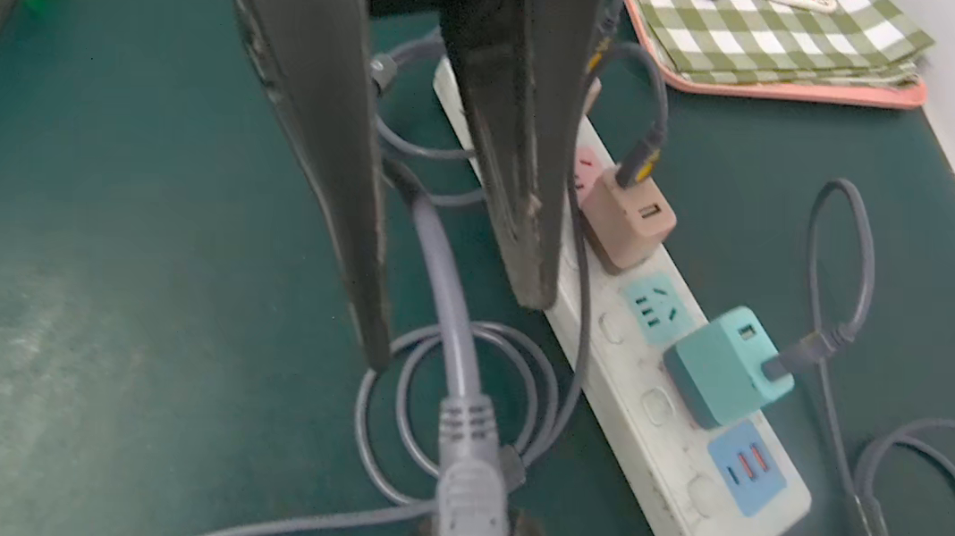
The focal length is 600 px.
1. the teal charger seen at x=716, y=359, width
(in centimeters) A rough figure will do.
5
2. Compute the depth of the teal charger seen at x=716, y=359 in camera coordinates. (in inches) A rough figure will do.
11
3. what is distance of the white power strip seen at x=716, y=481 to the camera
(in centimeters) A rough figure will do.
30
